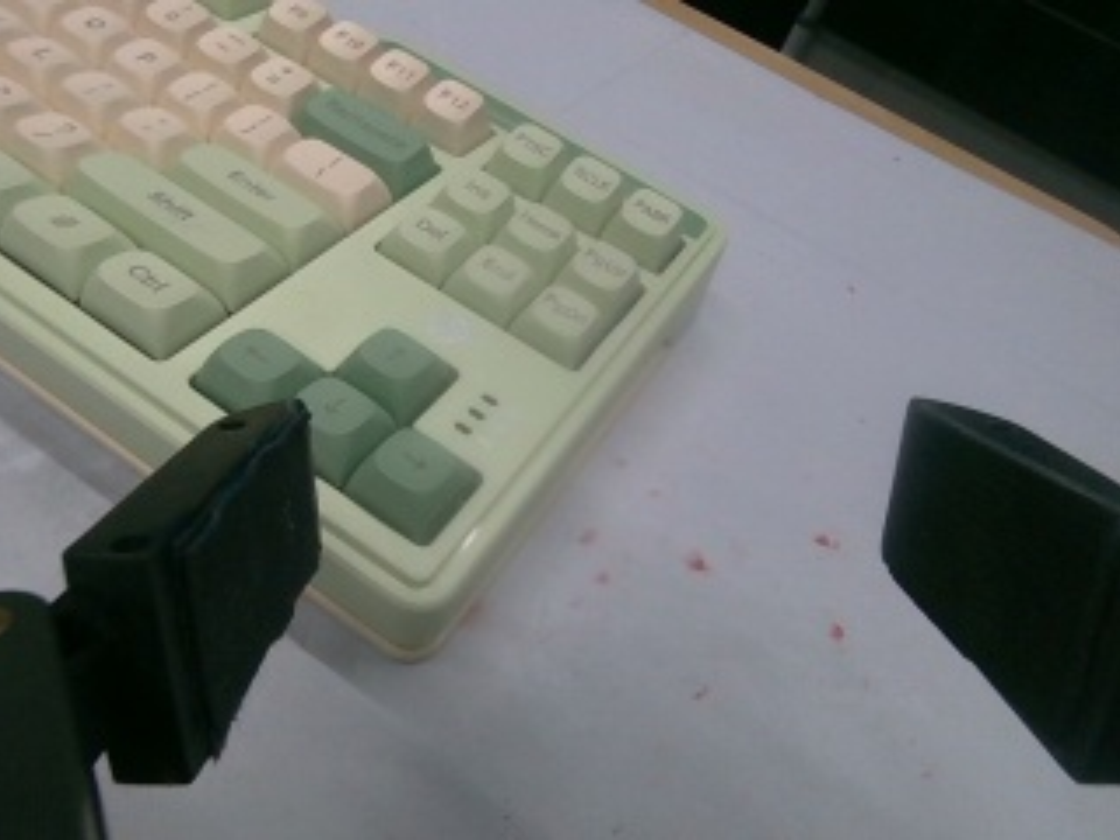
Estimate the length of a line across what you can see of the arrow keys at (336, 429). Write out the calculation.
True span ≈ 1.7 cm
Opposite edges: (297, 395), (366, 455)
Span in pixels = sqrt((366 - 297)^2 + (455 - 395)^2) = 91 px
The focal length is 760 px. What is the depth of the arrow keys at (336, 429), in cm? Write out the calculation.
Depth = focal length * true span / span in pixels = 760 * 1.7 / 91 = 14.2 cm
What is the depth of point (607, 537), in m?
0.179
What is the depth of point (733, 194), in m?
0.307
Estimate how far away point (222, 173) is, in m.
0.177
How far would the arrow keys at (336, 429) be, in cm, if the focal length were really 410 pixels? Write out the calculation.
Depth = focal length * true span / span in pixels = 410 * 1.7 / 91 = 7.7 cm
